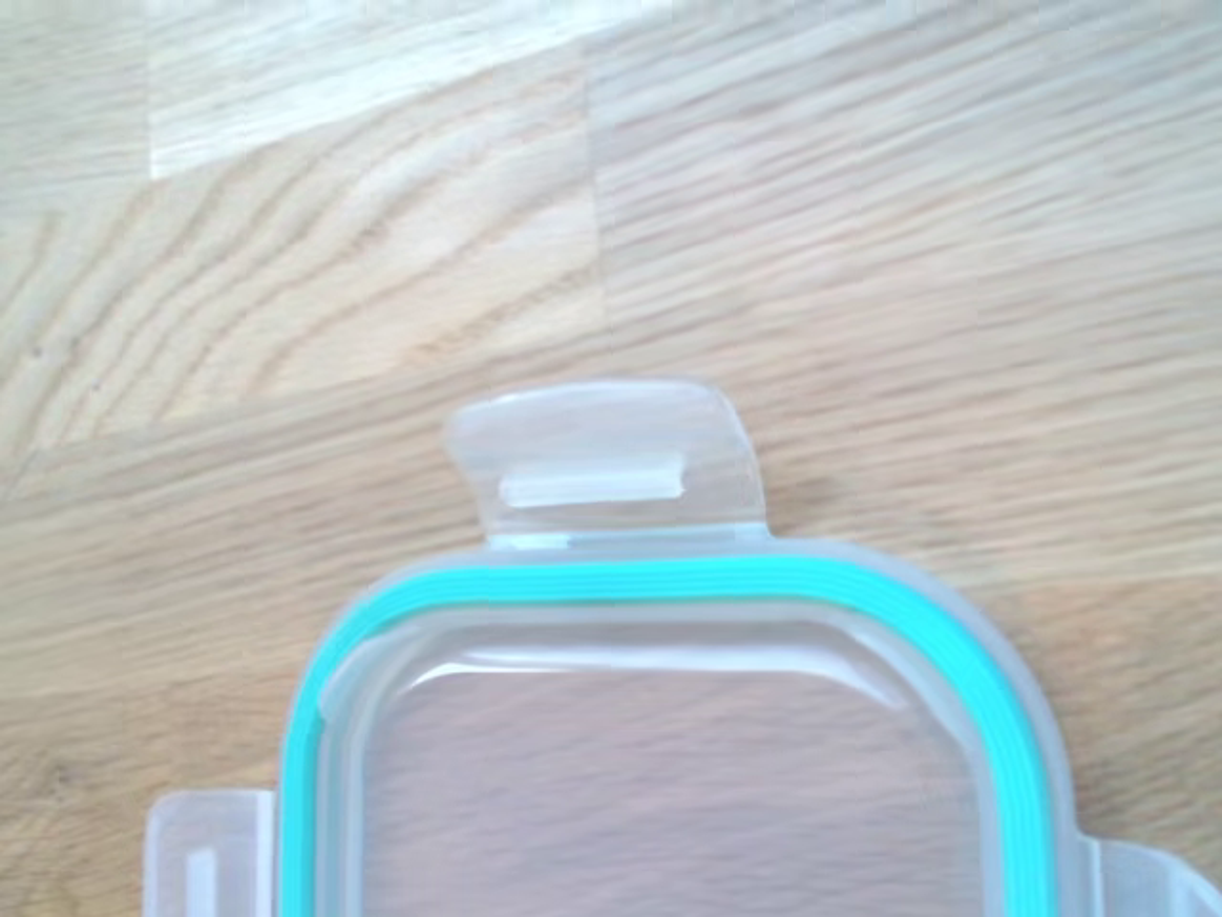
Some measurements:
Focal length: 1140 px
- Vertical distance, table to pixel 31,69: 0 mm
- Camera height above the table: 171 mm
